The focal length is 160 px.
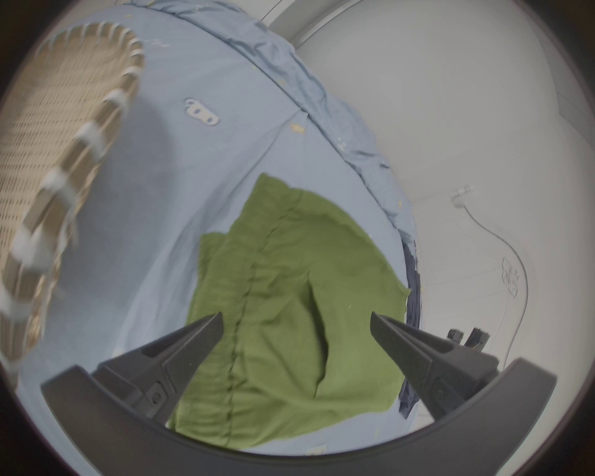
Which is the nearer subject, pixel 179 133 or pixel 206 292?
pixel 206 292

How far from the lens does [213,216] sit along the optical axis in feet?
0.414

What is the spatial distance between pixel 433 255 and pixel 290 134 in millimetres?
1100

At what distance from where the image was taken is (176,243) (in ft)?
0.323

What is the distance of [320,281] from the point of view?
17.1 cm

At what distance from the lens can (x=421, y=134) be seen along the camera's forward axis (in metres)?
1.027

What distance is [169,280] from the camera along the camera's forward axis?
0.089 m

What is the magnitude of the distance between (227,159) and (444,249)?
121.0cm

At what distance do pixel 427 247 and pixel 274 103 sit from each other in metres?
1.164

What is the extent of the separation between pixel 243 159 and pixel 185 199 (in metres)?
0.084

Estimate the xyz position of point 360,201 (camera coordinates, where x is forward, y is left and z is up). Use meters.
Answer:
(0.393, -0.163, 0.094)

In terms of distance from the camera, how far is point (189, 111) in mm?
129

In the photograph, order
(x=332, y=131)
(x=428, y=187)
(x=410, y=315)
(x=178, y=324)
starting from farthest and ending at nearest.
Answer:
(x=428, y=187)
(x=410, y=315)
(x=332, y=131)
(x=178, y=324)

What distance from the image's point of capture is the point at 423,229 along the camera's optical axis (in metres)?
0.974

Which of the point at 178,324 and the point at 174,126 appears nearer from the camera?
the point at 178,324

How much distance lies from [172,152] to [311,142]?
0.899 ft

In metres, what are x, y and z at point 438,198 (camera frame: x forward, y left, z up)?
(0.971, -1.096, 0.311)

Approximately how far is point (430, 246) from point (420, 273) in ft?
0.659

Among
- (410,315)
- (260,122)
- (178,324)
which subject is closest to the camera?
(178,324)

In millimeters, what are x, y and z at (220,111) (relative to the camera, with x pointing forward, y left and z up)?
(161, 98, 164)

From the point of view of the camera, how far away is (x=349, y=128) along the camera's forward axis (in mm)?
402

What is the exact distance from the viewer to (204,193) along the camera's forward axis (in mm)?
124

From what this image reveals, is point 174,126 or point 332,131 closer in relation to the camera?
point 174,126
